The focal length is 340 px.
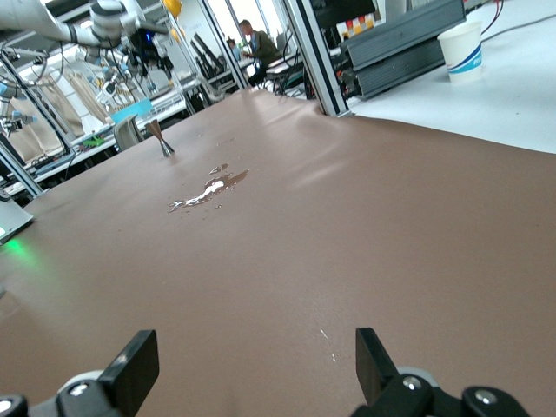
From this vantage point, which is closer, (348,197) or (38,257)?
(348,197)

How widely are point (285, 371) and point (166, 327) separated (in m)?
0.16

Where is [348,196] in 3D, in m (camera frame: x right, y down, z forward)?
(0.085, -0.016, 0.415)

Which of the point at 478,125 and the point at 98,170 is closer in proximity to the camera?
the point at 478,125

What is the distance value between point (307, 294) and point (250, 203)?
24.2 cm

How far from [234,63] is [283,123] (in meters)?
1.01

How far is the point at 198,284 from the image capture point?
39.1 centimetres

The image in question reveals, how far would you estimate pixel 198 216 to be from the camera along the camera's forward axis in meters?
0.56

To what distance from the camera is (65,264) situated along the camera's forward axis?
64.0 centimetres

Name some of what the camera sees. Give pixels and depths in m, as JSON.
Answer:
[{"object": "shiny puddle", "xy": [208, 188], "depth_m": 0.656}]

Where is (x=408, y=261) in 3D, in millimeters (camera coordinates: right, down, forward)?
(110, 44, 286)

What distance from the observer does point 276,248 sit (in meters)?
0.39

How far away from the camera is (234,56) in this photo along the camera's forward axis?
1.67 meters

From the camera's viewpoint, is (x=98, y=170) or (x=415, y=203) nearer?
(x=415, y=203)

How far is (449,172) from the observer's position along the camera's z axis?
36.9 centimetres

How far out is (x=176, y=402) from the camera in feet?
0.86

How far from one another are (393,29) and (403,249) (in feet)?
1.94

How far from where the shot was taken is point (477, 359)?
0.650 ft
